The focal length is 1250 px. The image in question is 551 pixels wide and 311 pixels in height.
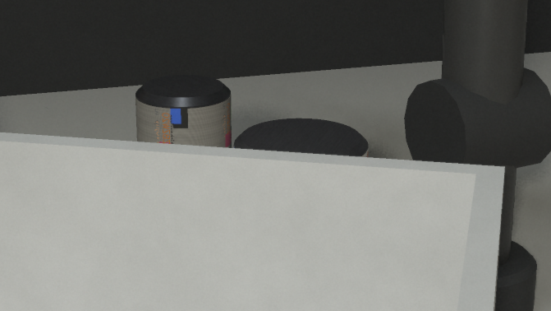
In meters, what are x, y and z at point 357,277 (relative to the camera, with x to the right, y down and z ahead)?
(0.042, 0.062, 0.634)

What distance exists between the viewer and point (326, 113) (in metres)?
1.089

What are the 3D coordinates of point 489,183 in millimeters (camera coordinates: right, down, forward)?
(101, 13, 591)

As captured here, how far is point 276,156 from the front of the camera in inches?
24.65

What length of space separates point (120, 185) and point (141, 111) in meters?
0.057

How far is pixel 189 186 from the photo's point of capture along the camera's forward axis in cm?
63.5

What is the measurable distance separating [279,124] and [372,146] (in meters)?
0.310

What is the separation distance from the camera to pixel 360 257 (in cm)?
63.0

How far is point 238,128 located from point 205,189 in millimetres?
418

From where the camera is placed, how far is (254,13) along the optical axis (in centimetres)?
118.2

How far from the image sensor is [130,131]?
3.423 ft

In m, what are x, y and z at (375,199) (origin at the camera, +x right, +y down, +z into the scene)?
(0.049, 0.022, 0.618)

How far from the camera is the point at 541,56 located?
127.3 centimetres

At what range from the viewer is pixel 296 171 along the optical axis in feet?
2.038

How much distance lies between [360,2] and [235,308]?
611 millimetres

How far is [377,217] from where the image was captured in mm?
621
